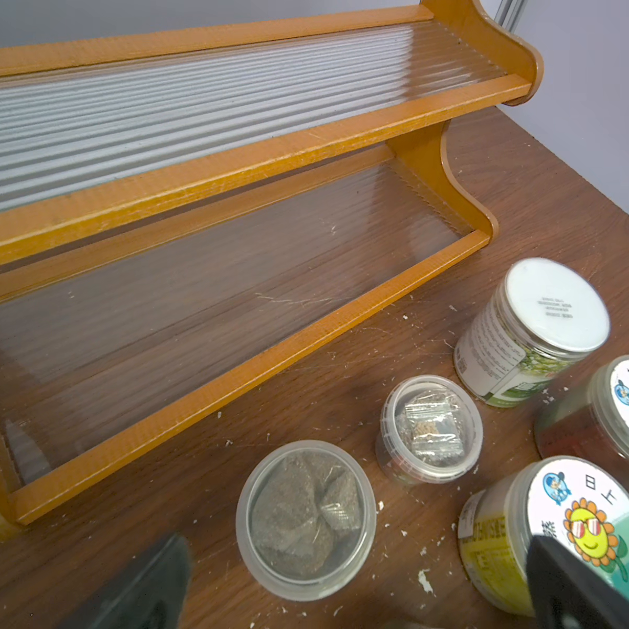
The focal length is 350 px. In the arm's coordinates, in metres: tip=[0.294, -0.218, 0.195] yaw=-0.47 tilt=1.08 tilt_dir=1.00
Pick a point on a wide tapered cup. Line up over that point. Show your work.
Wide tapered cup: pixel (307, 517)
Where the gripper would land: (313, 570)
Error right in the image ≈ -0.004 m
Error up in the image ≈ 0.024 m
Image right, in the arm's axes = (cos(yaw), sin(yaw)) = (cos(-0.47), sin(-0.47)) = (0.892, -0.453)
Image up, in the arm's axes = (-sin(yaw), cos(yaw)) = (0.453, 0.892)
Move = error right · image right + error up · image up = -0.004 · (0.892, -0.453) + 0.024 · (0.453, 0.892) = (0.007, 0.023) m
Goal = tip + move = (0.294, -0.218) + (0.007, 0.023) = (0.301, -0.195) m
Distance to move = √(0.007² + 0.023²) = 0.024 m
Lined up to begin with (within 0.02 m)? 0.024 ≥ 0.02, so no
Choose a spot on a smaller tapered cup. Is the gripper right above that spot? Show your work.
Smaller tapered cup: pixel (427, 431)
Where the gripper would land: (313, 570)
Error right in the image ≈ 0.073 m
Error up in the image ≈ 0.076 m
Image right, in the arm's axes = (cos(yaw), sin(yaw)) = (cos(-0.47), sin(-0.47)) = (0.892, -0.453)
Image up, in the arm's axes = (-sin(yaw), cos(yaw)) = (0.453, 0.892)
Move = error right · image right + error up · image up = 0.073 · (0.892, -0.453) + 0.076 · (0.453, 0.892) = (0.100, 0.035) m
Goal = tip + move = (0.294, -0.218) + (0.100, 0.035) = (0.394, -0.183) m
Distance to move = √(0.100² + 0.035²) = 0.106 m
Lined up (within 0.02 m)? 0.106 ≥ 0.02, so no
